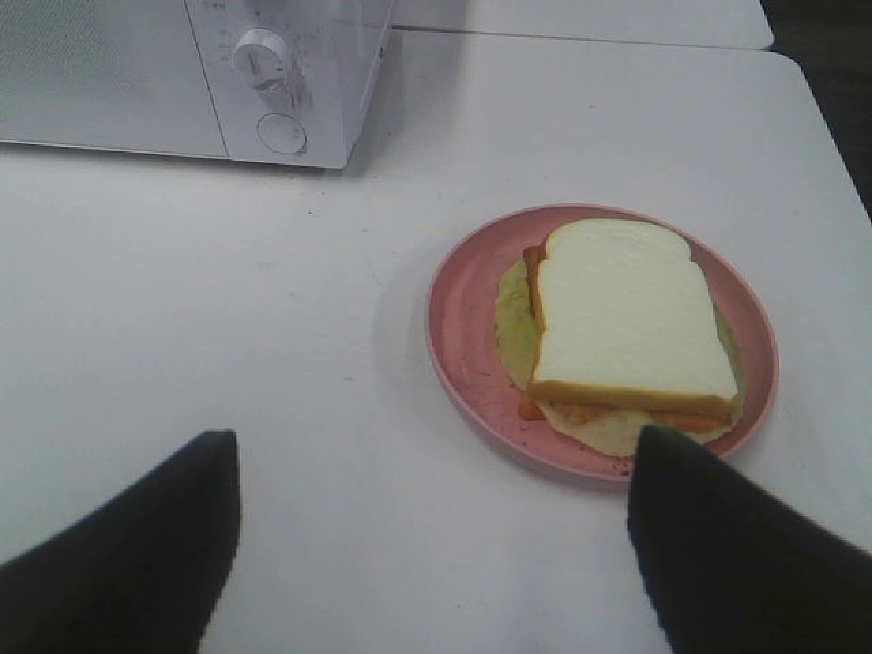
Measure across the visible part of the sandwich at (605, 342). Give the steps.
Physical size ≈ 12.3 cm
Endpoints: (511, 376), (714, 305)
Size in pixels = √((714 − 511)² + (376 − 305)²) = 215 px
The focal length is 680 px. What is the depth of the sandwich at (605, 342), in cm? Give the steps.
Distance from the camera = focal length × physical size ÷ size in pixels = 680 × 12.3 ÷ 215 = 38.9 cm
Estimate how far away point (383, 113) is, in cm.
60.3
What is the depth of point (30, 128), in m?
0.53
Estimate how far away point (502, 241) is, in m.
0.48
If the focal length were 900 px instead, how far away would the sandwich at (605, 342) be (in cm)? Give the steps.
Distance from the camera = focal length × physical size ÷ size in pixels = 900 × 12.3 ÷ 215 = 51.5 cm
